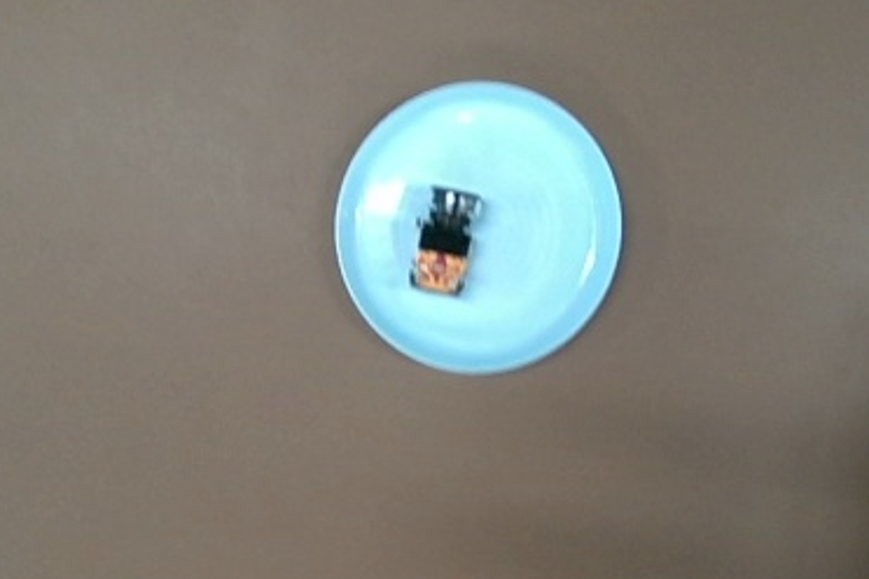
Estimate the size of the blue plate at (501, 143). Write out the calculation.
Actual size ≈ 18.9 cm
Opposite edges: (480, 82), (480, 372)
Size in the image = 372 - 82 = 290 px
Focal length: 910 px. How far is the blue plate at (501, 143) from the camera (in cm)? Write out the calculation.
Depth = focal length * actual size / size in the image = 910 * 18.9 / 290 = 59.3 cm
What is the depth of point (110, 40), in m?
0.61
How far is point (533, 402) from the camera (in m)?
0.62
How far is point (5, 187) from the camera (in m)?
0.63
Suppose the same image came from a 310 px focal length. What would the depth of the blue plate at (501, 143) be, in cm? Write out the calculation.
Depth = focal length * actual size / size in the image = 310 * 18.9 / 290 = 20.2 cm
